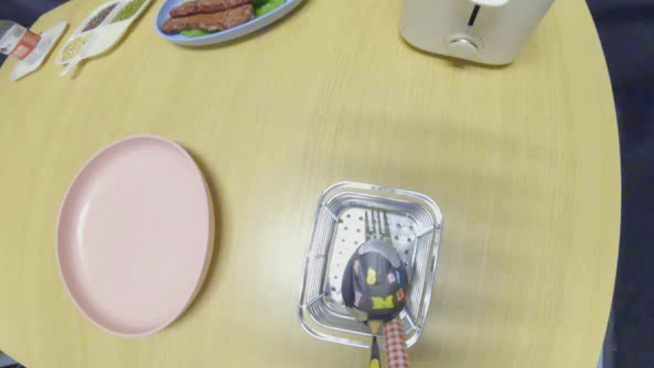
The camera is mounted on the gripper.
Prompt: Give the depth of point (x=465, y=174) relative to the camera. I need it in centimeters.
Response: The depth is 30 cm.

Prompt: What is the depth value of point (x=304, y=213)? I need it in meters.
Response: Maybe 0.30 m.

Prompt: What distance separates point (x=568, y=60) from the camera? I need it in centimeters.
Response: I'd estimate 33 cm.

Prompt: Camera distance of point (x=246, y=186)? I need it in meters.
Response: Depth: 0.32 m.

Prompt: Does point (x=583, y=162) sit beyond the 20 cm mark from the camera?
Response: yes

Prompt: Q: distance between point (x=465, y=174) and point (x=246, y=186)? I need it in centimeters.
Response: That's roughly 20 cm.

